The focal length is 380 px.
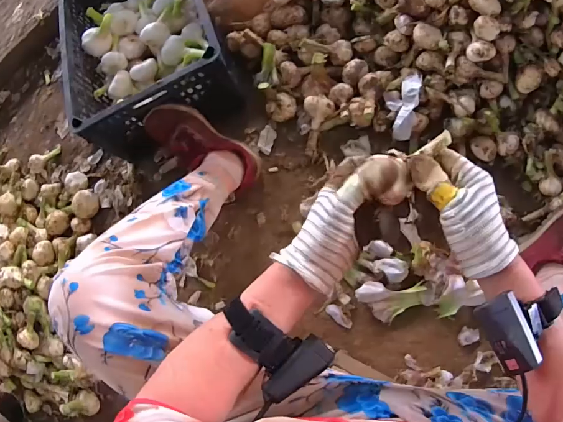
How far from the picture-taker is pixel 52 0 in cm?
80.8

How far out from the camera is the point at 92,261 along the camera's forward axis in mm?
383

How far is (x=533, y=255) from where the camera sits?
551mm

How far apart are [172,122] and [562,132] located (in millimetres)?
722

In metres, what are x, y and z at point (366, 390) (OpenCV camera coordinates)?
(0.080, 0.175, 0.337)

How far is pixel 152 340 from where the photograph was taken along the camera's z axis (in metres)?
0.358

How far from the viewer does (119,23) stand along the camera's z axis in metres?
0.683

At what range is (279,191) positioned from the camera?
28.66 inches

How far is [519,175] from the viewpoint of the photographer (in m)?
0.648

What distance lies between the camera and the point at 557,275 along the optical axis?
49.9 centimetres

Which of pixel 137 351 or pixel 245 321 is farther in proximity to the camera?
pixel 137 351

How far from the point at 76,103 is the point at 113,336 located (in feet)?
1.505

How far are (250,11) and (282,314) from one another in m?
0.720

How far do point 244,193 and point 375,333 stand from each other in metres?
0.352

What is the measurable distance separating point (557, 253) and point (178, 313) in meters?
0.590

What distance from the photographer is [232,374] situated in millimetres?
295

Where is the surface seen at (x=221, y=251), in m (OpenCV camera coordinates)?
(-0.112, 0.075, 0.710)

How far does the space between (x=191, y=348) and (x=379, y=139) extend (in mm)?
539

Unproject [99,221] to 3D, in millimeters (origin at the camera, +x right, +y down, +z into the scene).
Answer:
(-388, 20, 749)

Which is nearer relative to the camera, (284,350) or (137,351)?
(284,350)
